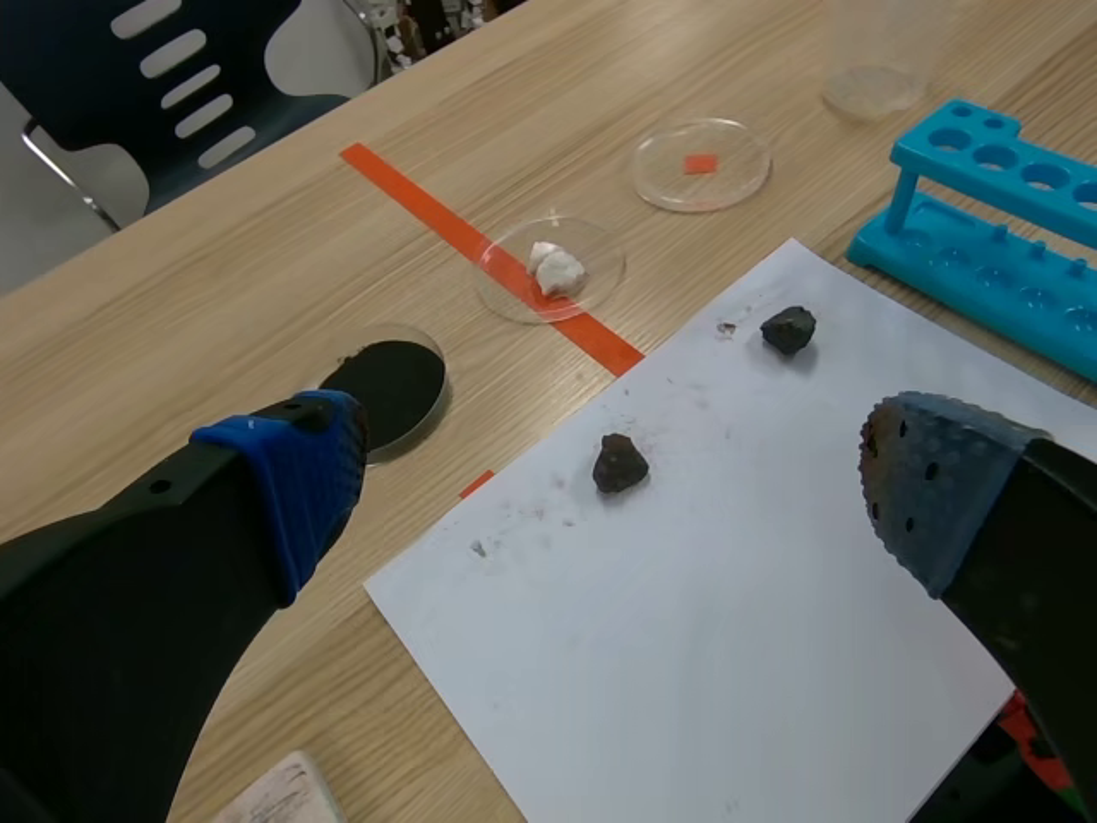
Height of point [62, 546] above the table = 9 inches
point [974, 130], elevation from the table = 3 inches
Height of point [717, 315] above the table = 0 inches
